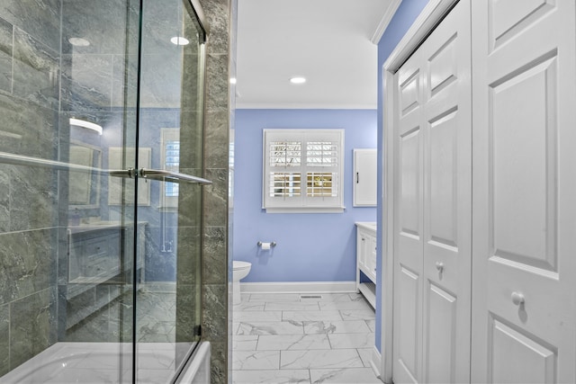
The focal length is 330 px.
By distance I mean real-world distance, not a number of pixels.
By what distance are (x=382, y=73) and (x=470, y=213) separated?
4.40 ft

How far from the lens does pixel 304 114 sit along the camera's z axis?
429 cm

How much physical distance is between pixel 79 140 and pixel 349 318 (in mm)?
2987

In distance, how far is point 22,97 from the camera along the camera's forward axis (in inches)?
33.9

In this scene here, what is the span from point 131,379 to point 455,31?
174 centimetres

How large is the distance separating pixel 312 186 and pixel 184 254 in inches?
113

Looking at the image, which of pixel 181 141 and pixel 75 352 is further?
pixel 181 141

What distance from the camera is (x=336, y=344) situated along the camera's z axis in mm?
2660

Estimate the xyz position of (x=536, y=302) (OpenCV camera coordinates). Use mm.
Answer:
(679, 302, 901)

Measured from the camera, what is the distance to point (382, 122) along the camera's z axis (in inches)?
87.6

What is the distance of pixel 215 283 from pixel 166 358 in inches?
18.3

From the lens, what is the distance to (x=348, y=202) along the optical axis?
427 cm

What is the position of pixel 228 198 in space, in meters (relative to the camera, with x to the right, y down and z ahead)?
(-0.31, 0.03, 1.72)

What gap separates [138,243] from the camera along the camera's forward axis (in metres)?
1.07

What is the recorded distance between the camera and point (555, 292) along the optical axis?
84cm

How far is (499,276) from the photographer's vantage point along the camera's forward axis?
106 centimetres

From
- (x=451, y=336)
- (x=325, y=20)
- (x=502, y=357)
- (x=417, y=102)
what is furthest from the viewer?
(x=325, y=20)

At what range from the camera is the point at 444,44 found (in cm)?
146

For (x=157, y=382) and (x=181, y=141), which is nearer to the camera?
(x=157, y=382)

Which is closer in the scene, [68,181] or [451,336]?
[68,181]

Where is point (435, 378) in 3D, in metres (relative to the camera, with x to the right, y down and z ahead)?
(0.69, 0.87, 1.54)

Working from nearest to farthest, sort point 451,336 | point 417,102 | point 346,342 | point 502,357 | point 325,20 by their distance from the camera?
point 502,357 → point 451,336 → point 417,102 → point 325,20 → point 346,342

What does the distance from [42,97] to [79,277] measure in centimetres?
50
